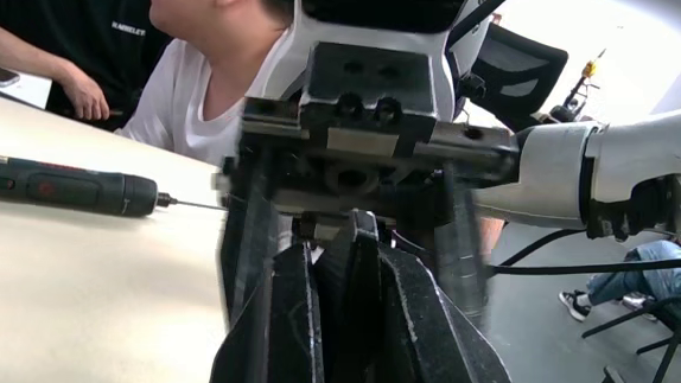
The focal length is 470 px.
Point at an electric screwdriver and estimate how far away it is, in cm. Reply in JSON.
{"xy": [40, 183], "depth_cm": 41.3}
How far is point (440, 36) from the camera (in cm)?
12.6
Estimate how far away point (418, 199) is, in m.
0.136
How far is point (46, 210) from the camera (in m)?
0.426
